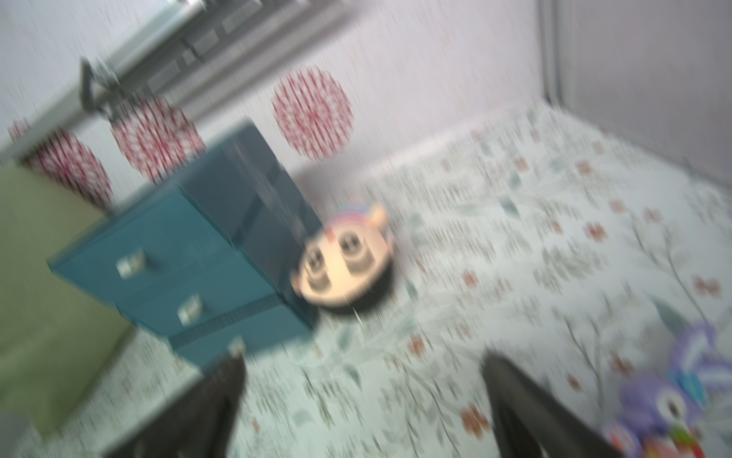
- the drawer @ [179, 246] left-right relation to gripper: left
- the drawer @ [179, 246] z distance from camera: 256mm
